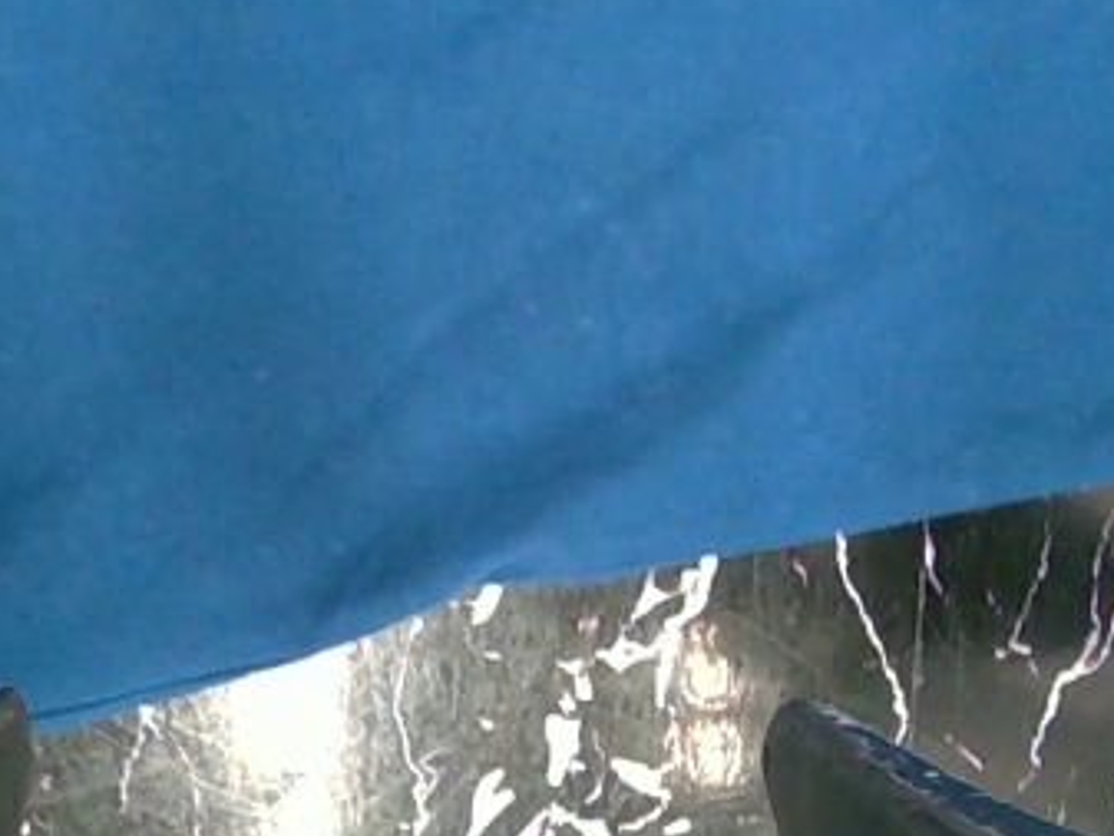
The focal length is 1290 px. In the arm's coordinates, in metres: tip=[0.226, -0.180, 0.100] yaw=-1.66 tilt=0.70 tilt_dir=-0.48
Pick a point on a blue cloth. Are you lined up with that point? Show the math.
Blue cloth: pixel (90, 239)
Where the gripper would land if lowered straight down: (253, 578)
Gap right in the picture ≈ -0.026 m
Gap up in the picture ≈ 0.057 m
Picture right, in the arm's axes = (cos(yaw), sin(yaw)) = (cos(-1.66), sin(-1.66)) = (-0.089, -0.996)
Picture up, in the arm's axes = (-sin(yaw), cos(yaw)) = (0.996, -0.089)
Move = gap right · picture right + gap up · picture up = -0.026 · (-0.089, -0.996) + 0.057 · (0.996, -0.089) = (0.059, 0.021) m
Goal = tip + move = (0.226, -0.180) + (0.059, 0.021) = (0.285, -0.159) m
Length of the move = √(0.059² + 0.021²) = 0.063 m
Lined up (within 0.02 m)? 0.063 ≥ 0.02, so no
